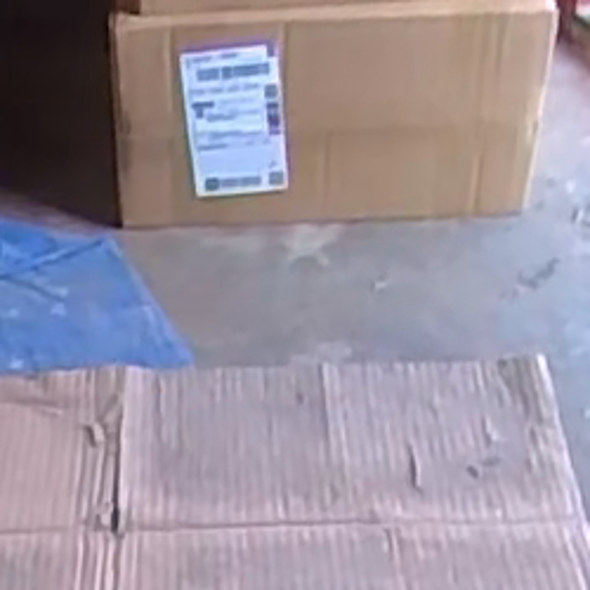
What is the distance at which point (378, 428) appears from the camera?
39.52 inches

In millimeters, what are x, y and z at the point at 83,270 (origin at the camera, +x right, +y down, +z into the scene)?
(-175, -21, 1193)

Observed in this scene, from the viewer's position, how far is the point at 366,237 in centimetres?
122.5

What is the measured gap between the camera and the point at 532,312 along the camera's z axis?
114.2 centimetres

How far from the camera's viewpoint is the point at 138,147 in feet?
3.812

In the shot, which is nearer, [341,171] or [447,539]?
[447,539]

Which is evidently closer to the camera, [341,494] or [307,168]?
[341,494]

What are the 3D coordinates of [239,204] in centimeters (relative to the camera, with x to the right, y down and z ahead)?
(-4.7, -7.6, 121.2)

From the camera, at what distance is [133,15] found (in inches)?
44.32

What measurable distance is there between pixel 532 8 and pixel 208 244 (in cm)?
31.5

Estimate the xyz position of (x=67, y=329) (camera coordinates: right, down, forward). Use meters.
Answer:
(-0.175, 0.026, 1.101)

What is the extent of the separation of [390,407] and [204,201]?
281mm

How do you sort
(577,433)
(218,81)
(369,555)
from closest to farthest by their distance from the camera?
(369,555)
(577,433)
(218,81)

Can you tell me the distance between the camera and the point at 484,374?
3.466 feet

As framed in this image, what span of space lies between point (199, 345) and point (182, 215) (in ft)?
0.503

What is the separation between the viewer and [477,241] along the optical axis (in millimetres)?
1214

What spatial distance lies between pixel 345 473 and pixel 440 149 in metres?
0.343

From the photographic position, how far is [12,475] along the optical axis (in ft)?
3.182

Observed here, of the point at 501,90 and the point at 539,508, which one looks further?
the point at 501,90

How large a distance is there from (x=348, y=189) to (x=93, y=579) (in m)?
0.451

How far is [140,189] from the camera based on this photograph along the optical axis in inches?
46.94

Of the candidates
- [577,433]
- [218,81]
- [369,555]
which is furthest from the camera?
[218,81]

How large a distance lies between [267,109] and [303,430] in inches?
11.43
